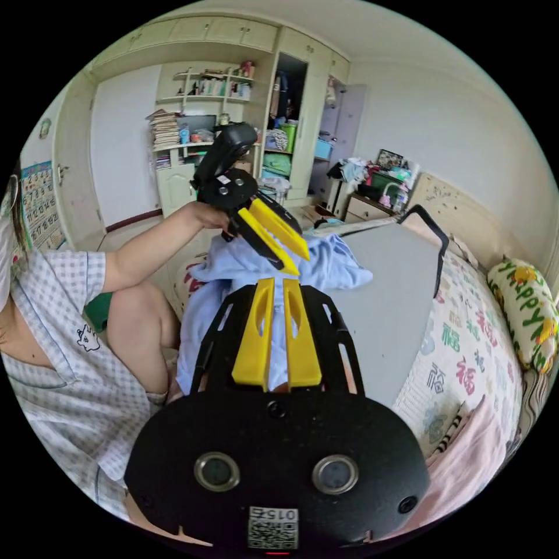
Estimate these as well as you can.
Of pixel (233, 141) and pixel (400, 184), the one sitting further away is pixel (400, 184).
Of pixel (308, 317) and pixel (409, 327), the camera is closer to pixel (308, 317).
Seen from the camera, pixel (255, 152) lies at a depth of 165.6 cm.
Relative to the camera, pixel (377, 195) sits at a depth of 157.7 cm.
